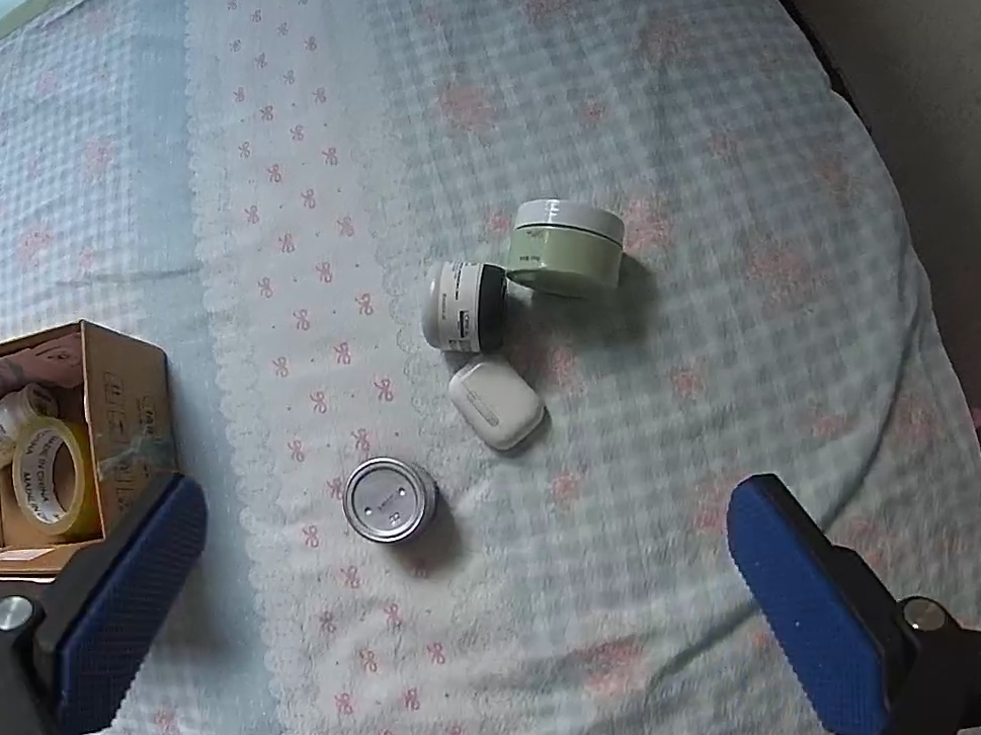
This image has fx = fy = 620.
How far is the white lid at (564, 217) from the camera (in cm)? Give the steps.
Actual span ~ 6.4 cm
Edge pixels: (518, 210), (624, 228)
Span in pixels = sqrt((624 - 518)**2 + (228 - 210)**2) = 108 px
Depth = focal length * actual span / span in pixels = 620 * 6.4 / 108 = 36.7 cm
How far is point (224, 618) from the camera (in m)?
0.39
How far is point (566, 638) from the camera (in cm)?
33.9
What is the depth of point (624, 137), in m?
0.42
